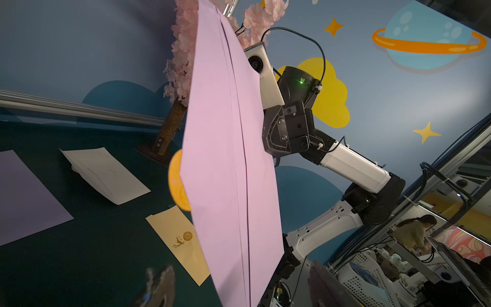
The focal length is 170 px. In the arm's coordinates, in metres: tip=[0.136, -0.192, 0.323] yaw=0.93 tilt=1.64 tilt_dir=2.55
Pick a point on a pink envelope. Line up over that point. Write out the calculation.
Pink envelope: at (225, 159)
Where the gripper would land: (228, 281)
Gap right in the image ~ -0.036 m
Gap up in the image ~ 0.021 m
Image right, in the arm's axes = (cos(yaw), sin(yaw)) = (cos(0.93), sin(0.93)) = (0.598, 0.802)
Image up, in the arm's axes = (-sin(yaw), cos(yaw)) = (-0.802, 0.598)
Move = gap right * image right + gap up * image up = -0.036 * (0.598, 0.802) + 0.021 * (-0.802, 0.598) = (-0.038, -0.016) m
New position = tip + move = (0.136, -0.192) + (-0.038, -0.016) = (0.098, -0.208) m
Distance to move = sqrt((-0.038)**2 + (-0.016)**2) = 0.041 m
Lined up before the move (within 0.02 m)? 0.041 >= 0.02, so no
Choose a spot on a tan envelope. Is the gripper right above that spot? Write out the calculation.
Tan envelope: at (183, 244)
Where the gripper would land: (228, 281)
Gap right in the image ~ 0.016 m (measured parallel to the ground, though from here the point appears left of the landing spot)
Gap up in the image ~ 0.286 m
Image right, in the arm's axes = (cos(yaw), sin(yaw)) = (cos(0.93), sin(0.93)) = (0.598, 0.802)
Image up, in the arm's axes = (-sin(yaw), cos(yaw)) = (-0.802, 0.598)
Move = gap right * image right + gap up * image up = 0.016 * (0.598, 0.802) + 0.286 * (-0.802, 0.598) = (-0.220, 0.184) m
New position = tip + move = (0.136, -0.192) + (-0.220, 0.184) = (-0.084, -0.008) m
Distance to move = sqrt((-0.220)**2 + 0.184**2) = 0.287 m
Lined up (within 0.02 m)? 0.287 >= 0.02, so no
